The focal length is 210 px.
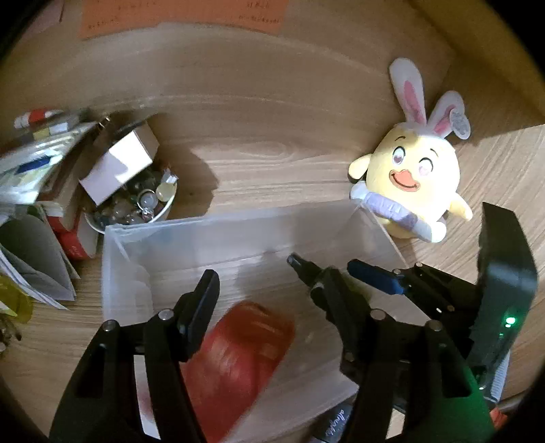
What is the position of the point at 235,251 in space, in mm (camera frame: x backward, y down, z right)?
(-212, 32, -38)

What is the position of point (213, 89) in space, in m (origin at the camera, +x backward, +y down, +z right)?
(-0.184, -0.138, -0.062)

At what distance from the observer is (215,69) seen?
0.549 feet

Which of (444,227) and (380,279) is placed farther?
(444,227)

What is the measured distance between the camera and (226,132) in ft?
0.762

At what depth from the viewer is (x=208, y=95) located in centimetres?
18.8

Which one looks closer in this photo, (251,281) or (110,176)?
(110,176)

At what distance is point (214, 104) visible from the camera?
19.9 cm

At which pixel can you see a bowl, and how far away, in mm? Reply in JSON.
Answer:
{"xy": [163, 211], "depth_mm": 178}

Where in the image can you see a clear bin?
(221,218)

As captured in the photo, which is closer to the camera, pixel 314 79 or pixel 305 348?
pixel 305 348

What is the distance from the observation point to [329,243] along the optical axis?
272 mm

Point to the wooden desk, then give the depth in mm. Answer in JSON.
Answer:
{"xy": [272, 153], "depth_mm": 279}

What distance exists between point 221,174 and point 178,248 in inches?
5.39

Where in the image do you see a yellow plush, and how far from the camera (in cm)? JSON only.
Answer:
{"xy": [408, 177], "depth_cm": 23.9}

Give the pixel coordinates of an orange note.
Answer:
(184,17)

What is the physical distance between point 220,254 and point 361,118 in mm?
276

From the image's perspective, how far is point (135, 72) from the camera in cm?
13.4

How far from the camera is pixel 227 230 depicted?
0.577 feet

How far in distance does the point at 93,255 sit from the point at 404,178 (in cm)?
39.7

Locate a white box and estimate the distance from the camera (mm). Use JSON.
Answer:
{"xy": [119, 163], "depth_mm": 137}

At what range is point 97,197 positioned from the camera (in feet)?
0.461
